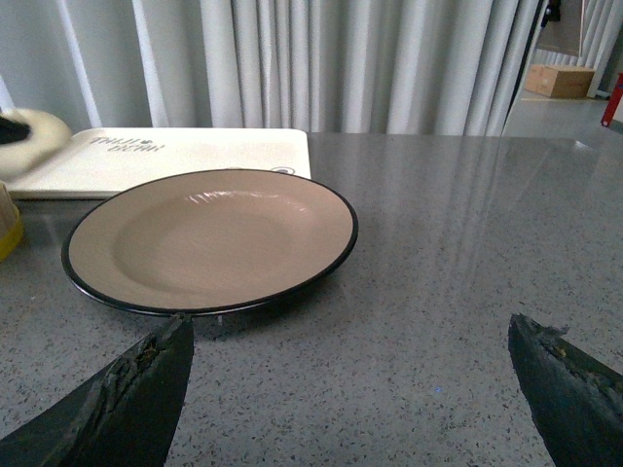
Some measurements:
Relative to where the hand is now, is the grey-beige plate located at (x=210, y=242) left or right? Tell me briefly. From what I can see, left.
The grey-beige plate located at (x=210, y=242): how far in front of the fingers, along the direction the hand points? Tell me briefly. Still 8.6 in.
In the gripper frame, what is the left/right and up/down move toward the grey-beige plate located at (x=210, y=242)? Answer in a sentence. Go 3.8 in left and 4.1 in down.
